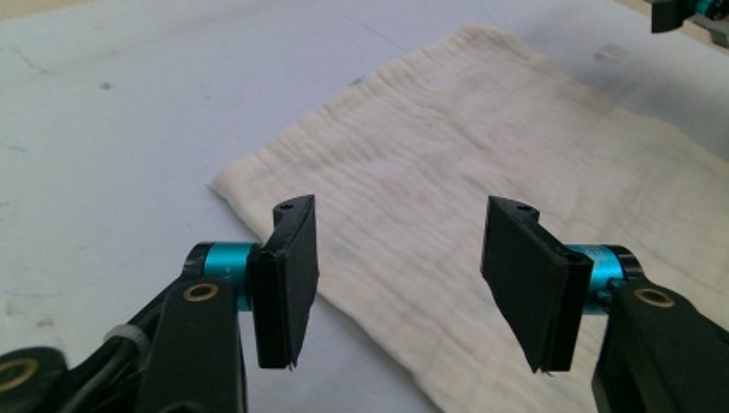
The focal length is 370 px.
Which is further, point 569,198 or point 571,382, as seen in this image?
point 569,198

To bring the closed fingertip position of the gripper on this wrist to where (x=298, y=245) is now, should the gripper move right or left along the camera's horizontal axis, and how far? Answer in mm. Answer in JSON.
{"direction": "left", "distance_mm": 24}

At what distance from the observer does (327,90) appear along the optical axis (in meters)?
0.254

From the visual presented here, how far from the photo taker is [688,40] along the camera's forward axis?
42.2 centimetres

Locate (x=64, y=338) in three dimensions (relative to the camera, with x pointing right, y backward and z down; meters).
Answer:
(-0.114, -0.140, 0.050)

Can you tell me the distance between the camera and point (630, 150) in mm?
276

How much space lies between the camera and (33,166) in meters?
0.181

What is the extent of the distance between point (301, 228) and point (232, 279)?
0.019 m

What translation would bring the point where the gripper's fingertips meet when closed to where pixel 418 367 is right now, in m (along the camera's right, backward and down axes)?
(0.013, -0.043, 0.060)

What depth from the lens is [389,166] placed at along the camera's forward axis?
0.729 feet

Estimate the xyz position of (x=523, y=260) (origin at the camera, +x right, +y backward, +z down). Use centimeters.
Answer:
(3.6, -8.4, 1.2)

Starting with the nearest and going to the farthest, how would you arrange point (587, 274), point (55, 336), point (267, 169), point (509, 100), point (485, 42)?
point (587, 274) < point (55, 336) < point (267, 169) < point (509, 100) < point (485, 42)

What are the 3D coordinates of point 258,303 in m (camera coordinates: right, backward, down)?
(-0.021, -0.074, 0.019)

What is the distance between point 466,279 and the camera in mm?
186

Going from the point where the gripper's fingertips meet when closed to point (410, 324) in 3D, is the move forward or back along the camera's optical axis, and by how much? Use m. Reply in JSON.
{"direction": "forward", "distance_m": 0.054}

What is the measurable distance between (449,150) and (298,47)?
0.139m

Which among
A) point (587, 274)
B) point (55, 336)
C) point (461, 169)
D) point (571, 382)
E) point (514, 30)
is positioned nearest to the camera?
point (587, 274)

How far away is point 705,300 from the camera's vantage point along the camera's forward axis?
0.672 ft

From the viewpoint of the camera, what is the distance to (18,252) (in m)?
0.156

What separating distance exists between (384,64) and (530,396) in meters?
0.234

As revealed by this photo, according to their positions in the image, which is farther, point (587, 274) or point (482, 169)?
point (482, 169)

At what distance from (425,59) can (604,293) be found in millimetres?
263

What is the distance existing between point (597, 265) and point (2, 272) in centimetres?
20.8

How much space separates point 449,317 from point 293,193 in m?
0.100

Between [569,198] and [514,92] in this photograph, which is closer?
[569,198]

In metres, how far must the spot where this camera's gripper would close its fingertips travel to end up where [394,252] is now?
0.076

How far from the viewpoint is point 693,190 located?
0.856 ft
